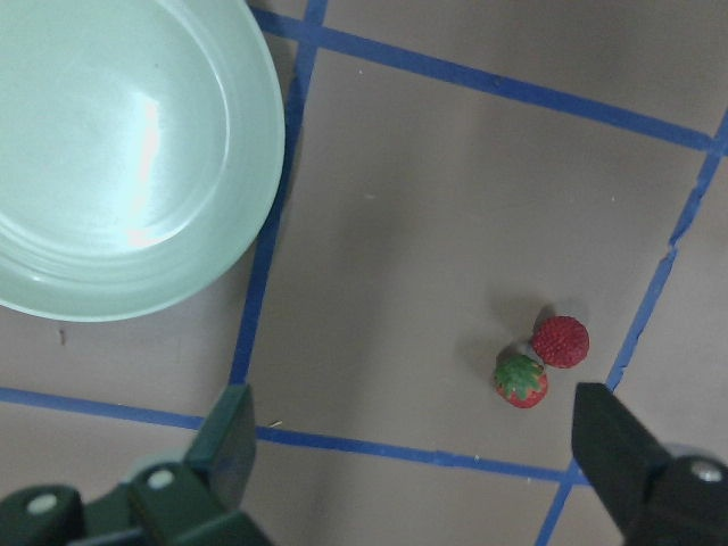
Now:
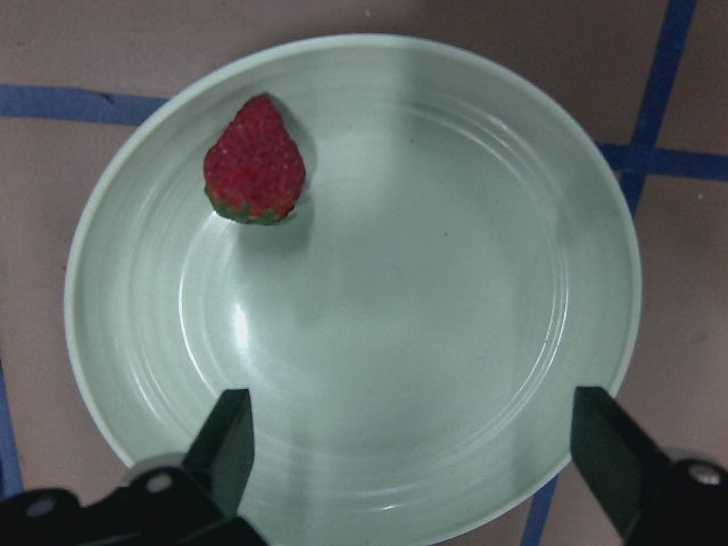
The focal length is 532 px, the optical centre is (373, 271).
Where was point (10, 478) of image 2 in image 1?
out of view
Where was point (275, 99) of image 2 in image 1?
out of view
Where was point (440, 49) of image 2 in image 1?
out of view
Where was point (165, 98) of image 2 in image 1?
out of view
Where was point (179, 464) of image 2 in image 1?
on the gripper
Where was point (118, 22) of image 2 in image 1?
out of view
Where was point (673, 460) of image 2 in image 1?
on the gripper
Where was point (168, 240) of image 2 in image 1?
out of view
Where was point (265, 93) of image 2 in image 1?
out of view
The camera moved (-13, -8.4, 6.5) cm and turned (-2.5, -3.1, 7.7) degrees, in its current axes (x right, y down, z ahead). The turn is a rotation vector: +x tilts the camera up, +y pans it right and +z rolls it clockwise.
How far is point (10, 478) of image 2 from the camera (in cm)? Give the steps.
Same point in image 1: out of view, so can't triangulate
Depth ≈ 21.9 cm
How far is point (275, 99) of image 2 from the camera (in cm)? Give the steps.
Same point in image 1: out of view, so can't triangulate
Depth ≈ 16.1 cm
